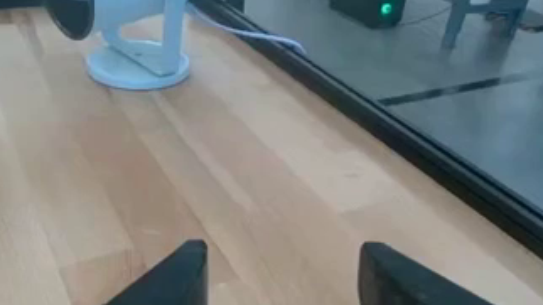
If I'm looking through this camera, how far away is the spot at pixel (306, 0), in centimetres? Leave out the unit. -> 370.3
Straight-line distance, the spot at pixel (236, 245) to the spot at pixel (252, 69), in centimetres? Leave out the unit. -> 27.0
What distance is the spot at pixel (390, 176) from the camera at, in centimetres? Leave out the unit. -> 42.9
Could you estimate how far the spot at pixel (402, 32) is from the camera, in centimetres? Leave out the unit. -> 334.9
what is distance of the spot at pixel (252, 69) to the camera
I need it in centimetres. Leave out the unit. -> 56.3
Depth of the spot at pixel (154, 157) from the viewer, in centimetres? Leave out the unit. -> 40.2
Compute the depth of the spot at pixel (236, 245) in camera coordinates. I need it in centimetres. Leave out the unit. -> 33.3
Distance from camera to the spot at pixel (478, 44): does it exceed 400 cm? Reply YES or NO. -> NO
